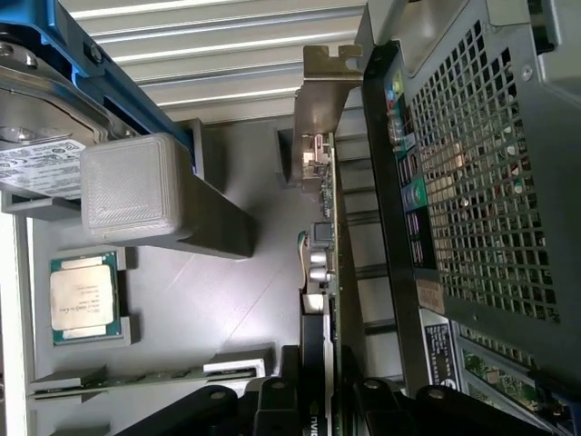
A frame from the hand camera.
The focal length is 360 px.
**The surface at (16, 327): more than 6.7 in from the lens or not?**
yes

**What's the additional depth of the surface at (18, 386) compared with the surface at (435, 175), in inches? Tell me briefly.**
Estimated 2 in.

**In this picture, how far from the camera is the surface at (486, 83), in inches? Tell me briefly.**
5 in from the camera.

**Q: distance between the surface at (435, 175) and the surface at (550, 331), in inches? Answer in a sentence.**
My estimate is 4 in.

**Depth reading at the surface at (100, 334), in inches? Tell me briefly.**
9 in from the camera.

